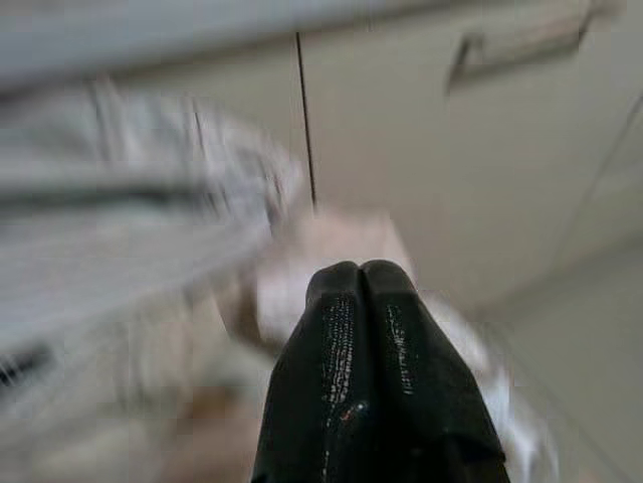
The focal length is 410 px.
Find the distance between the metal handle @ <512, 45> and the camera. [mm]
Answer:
451 mm
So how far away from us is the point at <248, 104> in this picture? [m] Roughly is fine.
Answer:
0.37 m
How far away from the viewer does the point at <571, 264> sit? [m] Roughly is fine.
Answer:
1.02 m
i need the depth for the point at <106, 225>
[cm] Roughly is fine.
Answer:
18 cm
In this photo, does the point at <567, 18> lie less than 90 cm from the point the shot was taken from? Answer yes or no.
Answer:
Yes
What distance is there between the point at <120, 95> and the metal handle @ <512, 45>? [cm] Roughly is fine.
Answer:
42 cm
